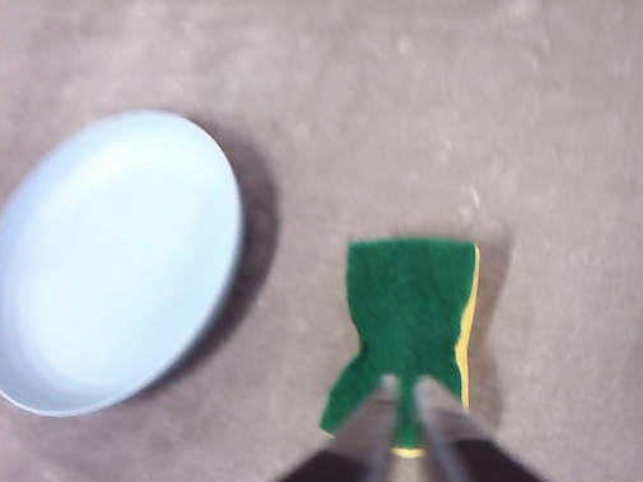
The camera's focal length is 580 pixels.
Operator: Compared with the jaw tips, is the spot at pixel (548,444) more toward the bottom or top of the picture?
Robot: Bottom
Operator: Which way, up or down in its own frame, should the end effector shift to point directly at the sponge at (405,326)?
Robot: Down
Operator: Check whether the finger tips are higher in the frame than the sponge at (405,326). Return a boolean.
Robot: False
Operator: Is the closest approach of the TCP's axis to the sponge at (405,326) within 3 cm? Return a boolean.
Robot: False
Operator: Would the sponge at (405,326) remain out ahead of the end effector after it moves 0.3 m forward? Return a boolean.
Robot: False
